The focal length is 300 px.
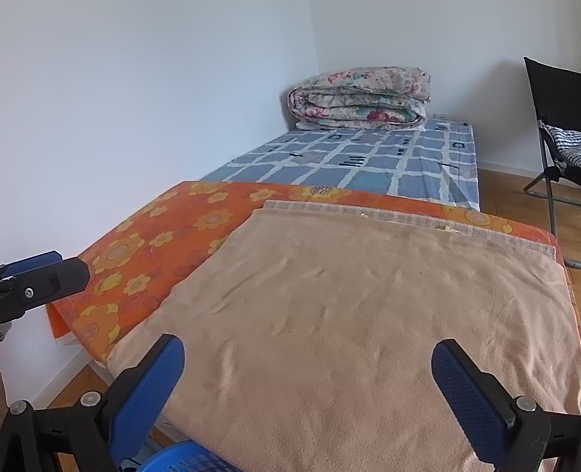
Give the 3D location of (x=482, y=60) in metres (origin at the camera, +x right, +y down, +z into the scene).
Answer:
(1.116, -1.066, 1.268)

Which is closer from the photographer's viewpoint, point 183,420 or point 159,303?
point 183,420

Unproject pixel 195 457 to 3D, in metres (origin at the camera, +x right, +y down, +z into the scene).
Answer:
(-0.144, 0.320, 0.331)

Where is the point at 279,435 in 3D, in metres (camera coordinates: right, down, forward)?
(-0.015, 0.216, 0.273)

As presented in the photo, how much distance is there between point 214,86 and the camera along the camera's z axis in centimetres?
113.9

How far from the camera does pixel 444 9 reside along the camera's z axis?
1.219m

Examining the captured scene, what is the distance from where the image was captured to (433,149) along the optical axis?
1079mm

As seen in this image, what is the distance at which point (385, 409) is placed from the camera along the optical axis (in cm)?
27.4

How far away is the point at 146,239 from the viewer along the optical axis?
0.733 meters

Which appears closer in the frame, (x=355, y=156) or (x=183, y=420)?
(x=183, y=420)

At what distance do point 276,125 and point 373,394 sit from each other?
147.3cm

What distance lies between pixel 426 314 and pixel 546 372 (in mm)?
200

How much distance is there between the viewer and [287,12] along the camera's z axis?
4.684 ft

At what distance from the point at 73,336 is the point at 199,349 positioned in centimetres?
64.6

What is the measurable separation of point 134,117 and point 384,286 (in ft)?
3.077

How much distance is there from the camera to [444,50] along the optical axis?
53.85 inches

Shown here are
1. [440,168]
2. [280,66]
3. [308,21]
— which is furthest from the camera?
[308,21]

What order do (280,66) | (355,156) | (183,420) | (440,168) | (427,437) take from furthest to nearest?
(280,66), (355,156), (440,168), (183,420), (427,437)

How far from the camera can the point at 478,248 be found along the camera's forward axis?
464mm

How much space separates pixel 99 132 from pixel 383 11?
67.69 inches

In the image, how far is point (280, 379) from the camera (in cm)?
33.3

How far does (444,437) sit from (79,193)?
3.349 feet
